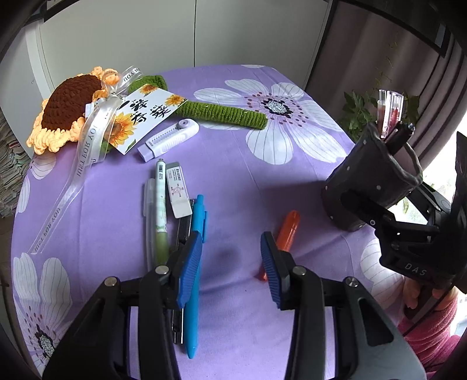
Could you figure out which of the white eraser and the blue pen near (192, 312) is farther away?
The white eraser
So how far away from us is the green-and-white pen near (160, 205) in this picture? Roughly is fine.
~6 inches
